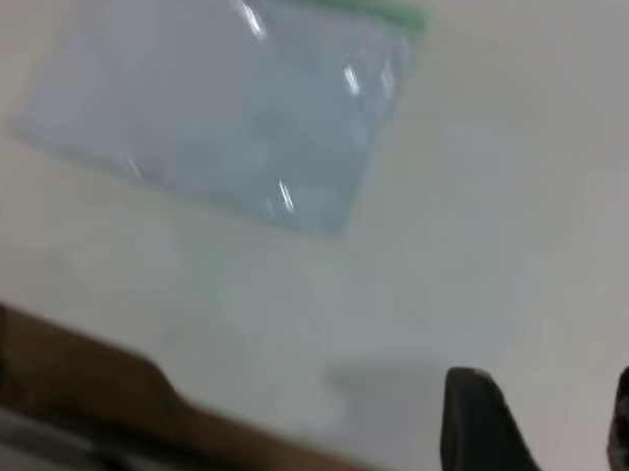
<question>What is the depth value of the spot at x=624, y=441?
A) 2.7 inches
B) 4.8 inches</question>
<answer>B</answer>
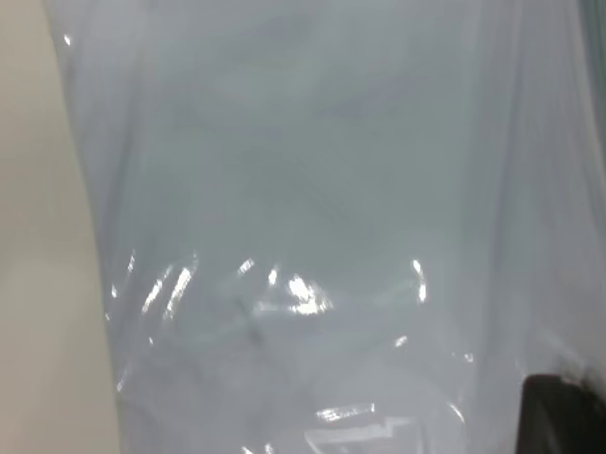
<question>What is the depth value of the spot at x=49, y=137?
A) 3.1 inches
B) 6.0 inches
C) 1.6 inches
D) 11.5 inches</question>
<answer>D</answer>
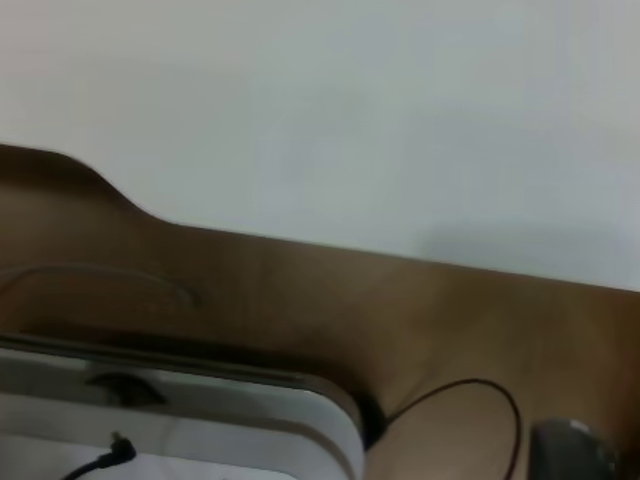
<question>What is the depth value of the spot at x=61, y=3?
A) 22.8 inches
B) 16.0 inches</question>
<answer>B</answer>
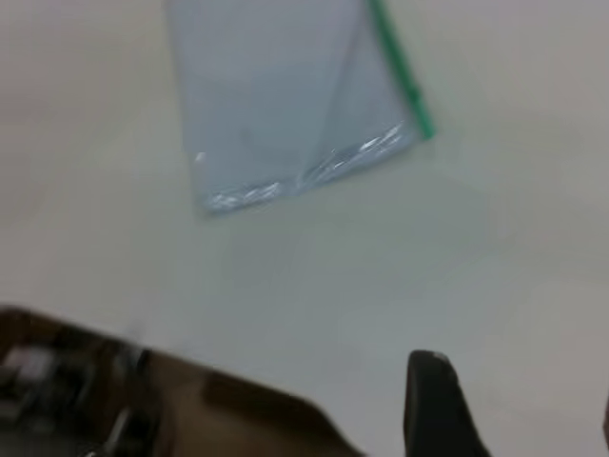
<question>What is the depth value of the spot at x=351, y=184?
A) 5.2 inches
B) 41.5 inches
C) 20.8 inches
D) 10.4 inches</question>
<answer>C</answer>
